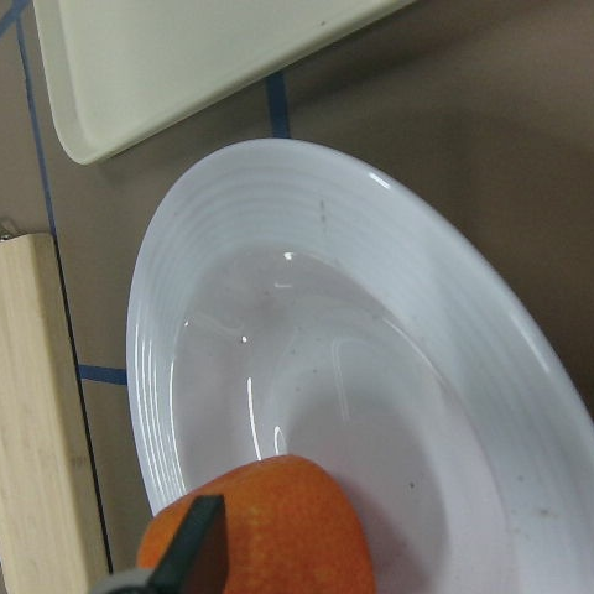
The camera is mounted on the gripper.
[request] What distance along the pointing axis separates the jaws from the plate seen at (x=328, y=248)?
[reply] 0.6 centimetres
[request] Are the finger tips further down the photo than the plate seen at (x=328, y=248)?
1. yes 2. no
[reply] 1
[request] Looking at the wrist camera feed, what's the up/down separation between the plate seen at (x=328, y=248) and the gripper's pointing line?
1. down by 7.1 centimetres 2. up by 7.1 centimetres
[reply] 2
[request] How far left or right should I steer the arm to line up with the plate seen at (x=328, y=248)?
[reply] left by 1.9 centimetres
